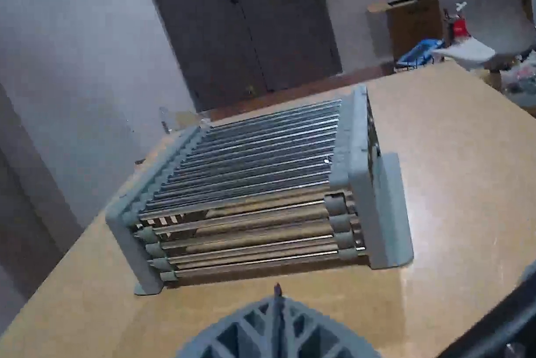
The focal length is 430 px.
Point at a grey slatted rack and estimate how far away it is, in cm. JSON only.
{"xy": [288, 186], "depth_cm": 32.9}
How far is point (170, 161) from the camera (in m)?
0.445
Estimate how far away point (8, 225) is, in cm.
176.3
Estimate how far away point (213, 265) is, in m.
0.379
